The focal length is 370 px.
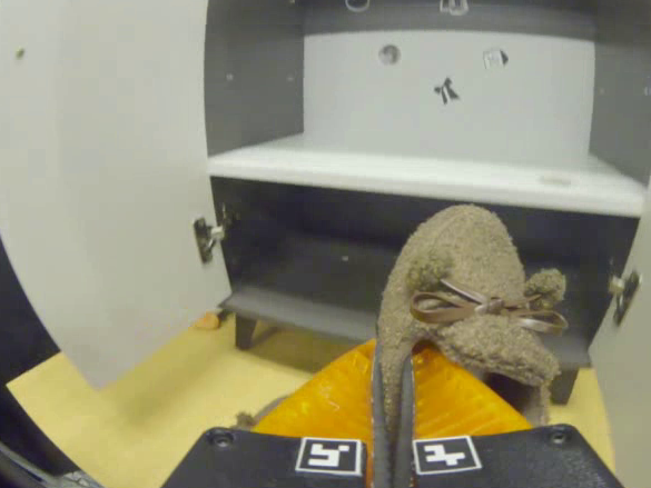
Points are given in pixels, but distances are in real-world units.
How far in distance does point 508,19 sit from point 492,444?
1.904ft

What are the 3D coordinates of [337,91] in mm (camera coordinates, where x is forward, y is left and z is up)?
(555, -14, 292)

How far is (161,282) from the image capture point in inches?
14.11

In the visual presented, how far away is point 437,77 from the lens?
0.47 meters

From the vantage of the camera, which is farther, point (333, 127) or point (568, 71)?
point (333, 127)

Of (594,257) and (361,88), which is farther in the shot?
(361,88)

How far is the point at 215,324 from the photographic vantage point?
22.36 inches

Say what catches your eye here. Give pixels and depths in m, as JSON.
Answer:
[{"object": "held shoe", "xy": [467, 299], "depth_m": 0.141}, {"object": "shoe cabinet", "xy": [439, 71], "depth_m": 0.469}, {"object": "floor", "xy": [150, 416], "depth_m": 0.383}]

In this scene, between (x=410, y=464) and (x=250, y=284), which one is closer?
(x=410, y=464)

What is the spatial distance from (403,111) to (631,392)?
53.1 cm

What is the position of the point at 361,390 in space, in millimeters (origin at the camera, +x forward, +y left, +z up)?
(110, -10, -56)

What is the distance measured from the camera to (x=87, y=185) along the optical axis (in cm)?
25.6

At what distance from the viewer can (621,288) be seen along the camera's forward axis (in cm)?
23.1

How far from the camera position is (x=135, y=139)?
294mm

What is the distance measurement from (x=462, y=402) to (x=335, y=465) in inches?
1.96

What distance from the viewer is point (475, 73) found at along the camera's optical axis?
17.54 inches

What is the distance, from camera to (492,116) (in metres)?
0.47

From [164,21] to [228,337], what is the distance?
0.50 meters
